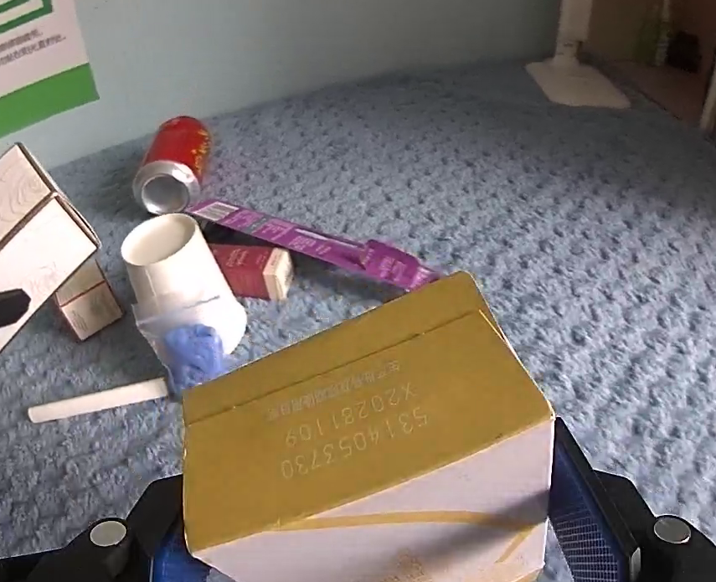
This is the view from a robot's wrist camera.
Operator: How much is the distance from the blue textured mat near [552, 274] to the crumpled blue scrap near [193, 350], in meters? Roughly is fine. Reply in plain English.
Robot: As the crow flies, the blue textured mat near [552, 274] to the crumpled blue scrap near [193, 350] is 0.27 meters.
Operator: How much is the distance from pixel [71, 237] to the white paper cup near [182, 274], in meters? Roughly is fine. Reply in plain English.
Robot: As the crow flies, pixel [71, 237] to the white paper cup near [182, 274] is 0.10 meters.
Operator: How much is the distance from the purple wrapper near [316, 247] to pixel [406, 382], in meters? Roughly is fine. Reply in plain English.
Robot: As the crow flies, the purple wrapper near [316, 247] to pixel [406, 382] is 0.30 meters.
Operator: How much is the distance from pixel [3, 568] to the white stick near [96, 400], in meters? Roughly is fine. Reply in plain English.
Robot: As the crow flies, pixel [3, 568] to the white stick near [96, 400] is 0.28 meters.
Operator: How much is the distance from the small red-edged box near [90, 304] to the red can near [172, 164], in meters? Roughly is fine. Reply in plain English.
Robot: As the crow flies, the small red-edged box near [90, 304] to the red can near [172, 164] is 0.15 meters.
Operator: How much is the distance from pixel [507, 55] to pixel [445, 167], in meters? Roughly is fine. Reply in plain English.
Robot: As the crow flies, pixel [507, 55] to pixel [445, 167] is 0.33 meters.
